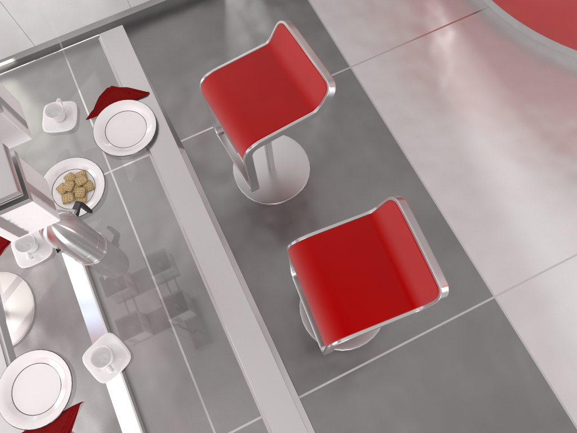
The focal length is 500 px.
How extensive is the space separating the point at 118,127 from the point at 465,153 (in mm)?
1850

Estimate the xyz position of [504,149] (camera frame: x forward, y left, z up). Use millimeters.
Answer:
(2718, -1176, 363)

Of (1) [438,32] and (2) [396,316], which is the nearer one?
(2) [396,316]

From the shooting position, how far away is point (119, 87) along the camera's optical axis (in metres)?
1.75

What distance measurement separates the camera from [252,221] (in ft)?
8.63

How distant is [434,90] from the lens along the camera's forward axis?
286 cm

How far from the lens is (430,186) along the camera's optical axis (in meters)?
2.66

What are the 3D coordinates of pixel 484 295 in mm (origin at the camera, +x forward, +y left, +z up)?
(2463, -965, -390)

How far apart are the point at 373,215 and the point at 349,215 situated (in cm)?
79

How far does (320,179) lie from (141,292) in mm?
1404

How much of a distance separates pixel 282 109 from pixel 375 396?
1377 mm

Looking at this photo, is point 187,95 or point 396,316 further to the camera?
point 187,95

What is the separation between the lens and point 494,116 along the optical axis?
279 centimetres

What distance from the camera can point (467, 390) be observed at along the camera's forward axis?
2.32m

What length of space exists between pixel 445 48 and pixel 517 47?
415 mm

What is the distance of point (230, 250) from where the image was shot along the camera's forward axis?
8.43 feet

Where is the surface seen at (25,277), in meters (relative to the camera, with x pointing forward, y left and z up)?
(1.54, 0.81, -0.19)

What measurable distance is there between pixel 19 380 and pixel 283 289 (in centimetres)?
131

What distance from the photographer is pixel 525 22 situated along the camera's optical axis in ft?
9.35

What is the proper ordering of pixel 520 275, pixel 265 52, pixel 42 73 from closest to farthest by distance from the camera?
pixel 42 73, pixel 265 52, pixel 520 275

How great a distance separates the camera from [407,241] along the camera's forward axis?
172 centimetres

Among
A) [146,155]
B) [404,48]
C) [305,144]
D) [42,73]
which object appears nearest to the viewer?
[146,155]
